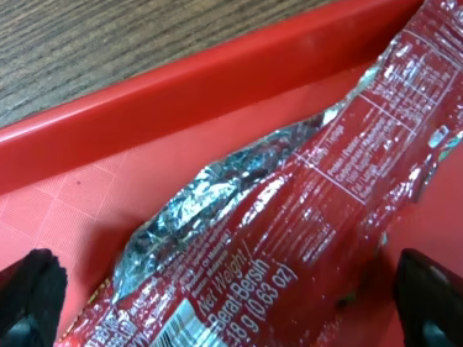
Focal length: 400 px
**Need depth of the red wrapper at (248, 292) from the camera. (Unit: millimetres) Leave out the unit.**
90

**What's the left-right and up-down distance between where the gripper is pointing and the red wrapper at (248, 292) (millimetres)? Leave out the unit. Use signs: + is right and up.**
[+5, -1]

